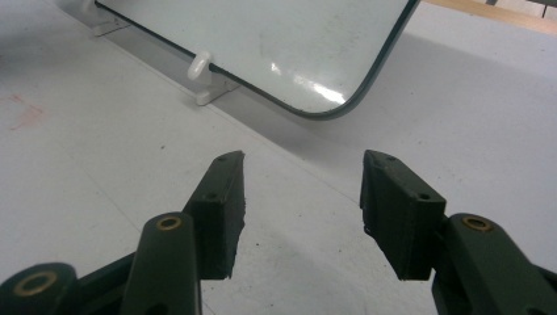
Estimate how far from the lens the surface at (x=237, y=282) is. A rough figure will do. Answer: About 14cm
The surface at (x=444, y=108) is how far from the camera? A rough figure will do. Answer: About 22cm
Depth reading at the surface at (x=34, y=163)? A rough figure will do. Answer: About 19cm
quick check: the surface at (x=196, y=13) or the surface at (x=301, y=267) closer to cam? Answer: The surface at (x=301, y=267)
Need depth of the surface at (x=510, y=164) from the camera. A rough figure will do. Answer: About 18cm
distance from the surface at (x=196, y=13) to the surface at (x=510, y=164)? A rough figure will do. Answer: About 24cm
Give me the depth of the surface at (x=294, y=188). A rough figure will do. Answer: About 17cm
